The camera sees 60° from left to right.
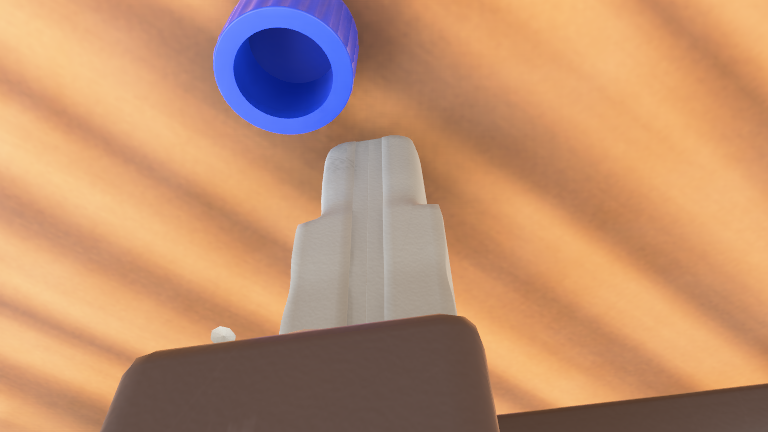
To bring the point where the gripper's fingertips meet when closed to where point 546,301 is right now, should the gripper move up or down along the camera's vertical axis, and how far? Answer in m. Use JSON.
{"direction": "down", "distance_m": 0.032}

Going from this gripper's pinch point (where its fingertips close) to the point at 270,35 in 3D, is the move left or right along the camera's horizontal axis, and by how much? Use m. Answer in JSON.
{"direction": "left", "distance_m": 0.024}

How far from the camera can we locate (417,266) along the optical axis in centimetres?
11.0

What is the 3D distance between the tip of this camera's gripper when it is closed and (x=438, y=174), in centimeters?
1.9

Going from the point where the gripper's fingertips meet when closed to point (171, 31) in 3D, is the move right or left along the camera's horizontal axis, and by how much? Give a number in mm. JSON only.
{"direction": "left", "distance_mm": 46}

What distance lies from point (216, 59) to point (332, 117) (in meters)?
0.026

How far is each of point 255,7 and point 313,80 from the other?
1.12 inches

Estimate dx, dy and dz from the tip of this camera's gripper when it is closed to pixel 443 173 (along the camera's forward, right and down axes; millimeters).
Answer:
(11, 16, -4)

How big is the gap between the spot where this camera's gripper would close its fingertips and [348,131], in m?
0.017

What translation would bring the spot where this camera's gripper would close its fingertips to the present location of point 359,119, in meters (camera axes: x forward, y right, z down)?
(0.002, -0.005, -0.017)

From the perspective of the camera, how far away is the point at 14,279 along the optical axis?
0.197 m

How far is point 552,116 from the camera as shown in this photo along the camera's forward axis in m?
0.158

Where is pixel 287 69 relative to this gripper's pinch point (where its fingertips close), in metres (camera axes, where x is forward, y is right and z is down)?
(-0.008, -0.021, -0.027)

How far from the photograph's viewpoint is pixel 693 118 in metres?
0.157

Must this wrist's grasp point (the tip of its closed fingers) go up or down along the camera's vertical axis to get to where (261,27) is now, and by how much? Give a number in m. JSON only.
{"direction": "up", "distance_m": 0.030}

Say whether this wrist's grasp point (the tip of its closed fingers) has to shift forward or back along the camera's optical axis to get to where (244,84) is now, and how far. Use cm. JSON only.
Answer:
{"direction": "back", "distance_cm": 1.9}

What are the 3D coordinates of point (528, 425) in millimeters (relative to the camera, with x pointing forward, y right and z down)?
(71, 15, 22)

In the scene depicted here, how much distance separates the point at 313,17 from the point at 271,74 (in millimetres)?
28

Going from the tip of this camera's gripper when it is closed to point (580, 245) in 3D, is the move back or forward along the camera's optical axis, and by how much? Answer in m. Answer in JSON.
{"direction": "forward", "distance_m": 0.025}

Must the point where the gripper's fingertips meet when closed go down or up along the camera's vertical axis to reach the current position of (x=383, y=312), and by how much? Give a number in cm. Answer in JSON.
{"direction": "down", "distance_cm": 2.1}
